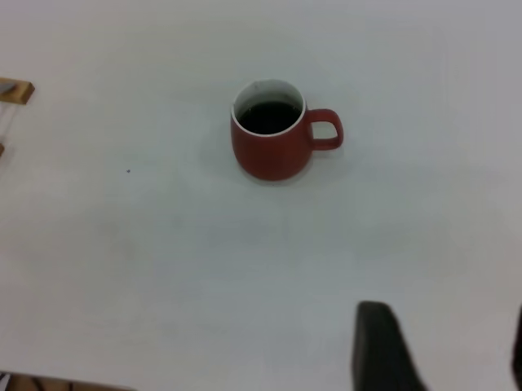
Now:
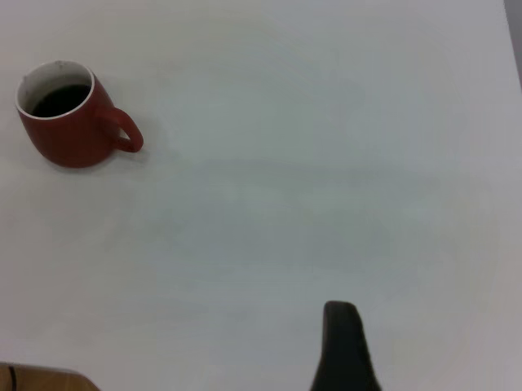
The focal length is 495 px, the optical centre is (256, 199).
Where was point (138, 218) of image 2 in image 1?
[185, 242]
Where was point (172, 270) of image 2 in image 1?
[219, 293]
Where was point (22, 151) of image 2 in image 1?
[77, 179]
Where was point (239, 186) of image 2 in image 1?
[281, 209]
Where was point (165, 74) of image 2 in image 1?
[209, 100]
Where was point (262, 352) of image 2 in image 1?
[307, 375]
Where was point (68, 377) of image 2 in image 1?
out of view
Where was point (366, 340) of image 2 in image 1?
[411, 364]
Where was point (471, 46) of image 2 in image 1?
[514, 62]
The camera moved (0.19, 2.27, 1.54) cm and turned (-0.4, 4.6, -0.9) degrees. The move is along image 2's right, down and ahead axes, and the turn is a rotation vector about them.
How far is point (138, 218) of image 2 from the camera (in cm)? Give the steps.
Same point in image 1: (185, 242)
Lens distortion: small
Without the rotation = (185, 242) rotated by (0.4, -4.6, 0.9) degrees = (143, 238)
Shift in y = 238 - 218 = 20 px
Pixels from centre = 238 - 199 = 39 px
Depth = (focal length · move down - pixels from centre · move ahead) / shift = (495 · 2.27 - 39 · 1.54) / 20 = (1123.65 - 60.06) / 20 = 1063.59 / 20 = 53.2 cm
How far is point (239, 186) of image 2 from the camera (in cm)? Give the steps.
Same point in image 1: (281, 209)
Lens distortion: small
Without the rotation = (281, 209) rotated by (0.4, -4.6, 0.9) degrees = (241, 206)
Shift in y = 206 - 186 = 20 px
Pixels from centre = 206 - 199 = 7 px
Depth = (focal length · move down - pixels from centre · move ahead) / shift = (495 · 2.27 - 7 · 1.54) / 20 = (1123.65 - 10.78) / 20 = 1112.87 / 20 = 55.6 cm
